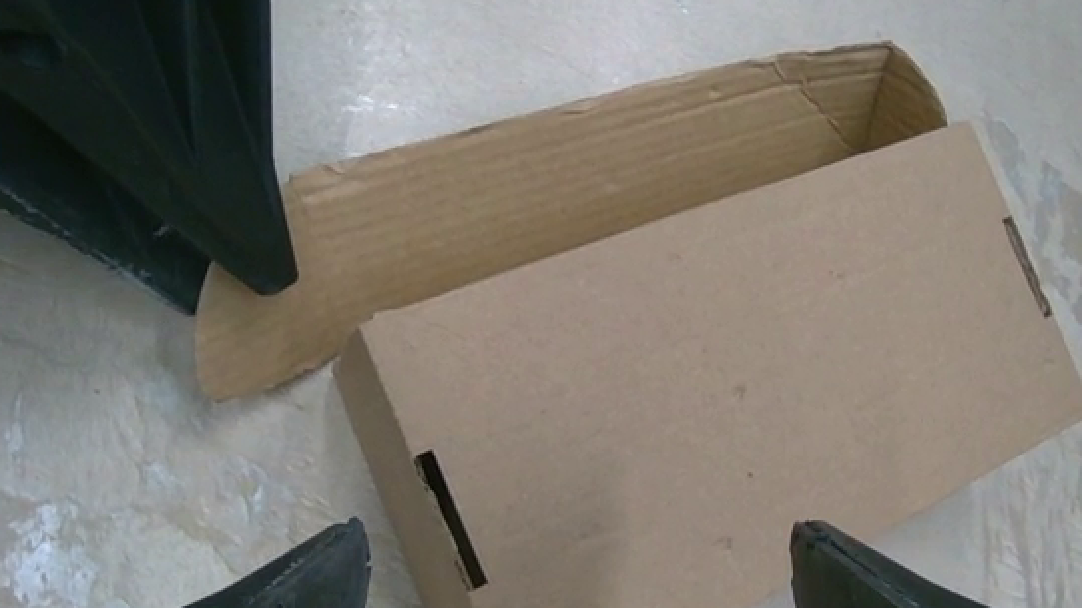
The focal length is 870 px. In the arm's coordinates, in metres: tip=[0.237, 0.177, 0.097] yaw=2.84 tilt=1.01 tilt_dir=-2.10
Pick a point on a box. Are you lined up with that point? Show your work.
Box: at (443, 210)
Where the gripper would land if lowered vertically: (523, 516)
Error right in the image ≈ -0.013 m
Error up in the image ≈ 0.076 m
Image right, in the arm's axes = (cos(yaw), sin(yaw)) = (cos(2.84), sin(2.84)) = (-0.955, 0.297)
Image up, in the arm's axes = (-sin(yaw), cos(yaw)) = (-0.297, -0.955)
Move = error right × image right + error up × image up = -0.013 × (-0.955, 0.297) + 0.076 × (-0.297, -0.955) = (-0.010, -0.076) m
New position = tip + move = (0.237, 0.177) + (-0.010, -0.076) = (0.227, 0.101) m
Distance to move = √((-0.010)² + (-0.076)²) = 0.077 m
Lined up (within 0.02 m)? 0.077 ≥ 0.02, so no
